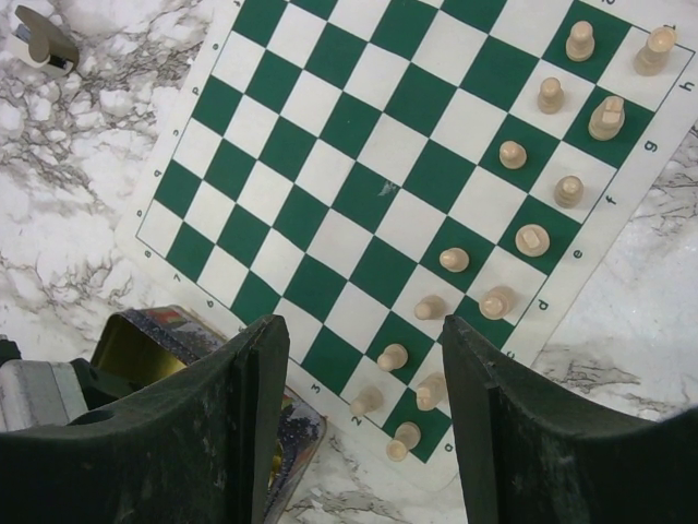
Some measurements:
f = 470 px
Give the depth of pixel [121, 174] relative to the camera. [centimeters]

41.7 centimeters

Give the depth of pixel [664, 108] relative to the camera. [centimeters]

25.6 centimeters

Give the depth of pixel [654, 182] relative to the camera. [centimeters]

25.9 centimeters

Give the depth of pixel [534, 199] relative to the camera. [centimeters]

28.4 centimeters

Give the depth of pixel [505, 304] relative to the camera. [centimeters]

24.8 centimeters

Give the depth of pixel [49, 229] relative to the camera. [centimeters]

45.3 centimeters

